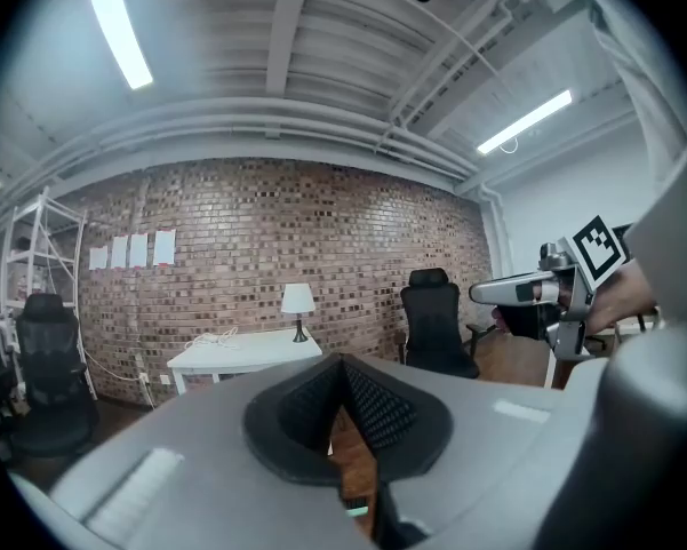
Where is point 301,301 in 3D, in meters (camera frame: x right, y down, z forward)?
(-0.249, 0.156, 0.990)

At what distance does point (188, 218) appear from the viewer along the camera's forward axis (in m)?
1.125

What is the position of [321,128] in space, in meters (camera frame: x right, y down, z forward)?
(-0.194, -1.349, 1.278)

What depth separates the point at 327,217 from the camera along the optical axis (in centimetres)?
158.0

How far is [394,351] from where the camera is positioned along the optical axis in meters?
1.707

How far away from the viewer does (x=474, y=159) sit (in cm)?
212.3

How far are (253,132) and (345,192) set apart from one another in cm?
123.0

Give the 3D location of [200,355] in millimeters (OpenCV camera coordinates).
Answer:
(-789, 453, 738)

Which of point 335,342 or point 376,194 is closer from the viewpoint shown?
point 335,342

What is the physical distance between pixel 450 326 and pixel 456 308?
0.170 meters

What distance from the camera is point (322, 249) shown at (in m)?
1.536

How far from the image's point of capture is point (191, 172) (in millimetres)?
1137

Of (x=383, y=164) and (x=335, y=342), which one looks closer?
(x=335, y=342)

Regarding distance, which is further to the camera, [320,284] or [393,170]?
[393,170]

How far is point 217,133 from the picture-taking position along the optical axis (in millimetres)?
1226

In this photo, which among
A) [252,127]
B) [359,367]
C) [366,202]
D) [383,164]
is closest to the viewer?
[359,367]

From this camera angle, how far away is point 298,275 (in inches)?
56.76

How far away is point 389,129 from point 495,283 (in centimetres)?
187.6

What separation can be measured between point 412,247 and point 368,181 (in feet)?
3.006

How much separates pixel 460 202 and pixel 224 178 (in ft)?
10.837

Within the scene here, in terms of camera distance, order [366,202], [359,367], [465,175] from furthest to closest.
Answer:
1. [465,175]
2. [366,202]
3. [359,367]

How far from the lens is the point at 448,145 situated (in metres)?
1.926

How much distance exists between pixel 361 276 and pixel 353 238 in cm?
37.9
